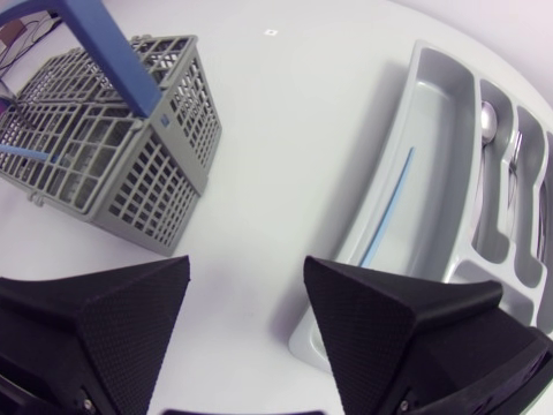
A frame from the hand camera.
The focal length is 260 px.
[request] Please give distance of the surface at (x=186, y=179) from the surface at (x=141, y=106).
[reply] 8.6 centimeters
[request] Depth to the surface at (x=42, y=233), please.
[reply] 23.0 centimeters
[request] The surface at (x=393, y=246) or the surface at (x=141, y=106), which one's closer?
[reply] the surface at (x=141, y=106)
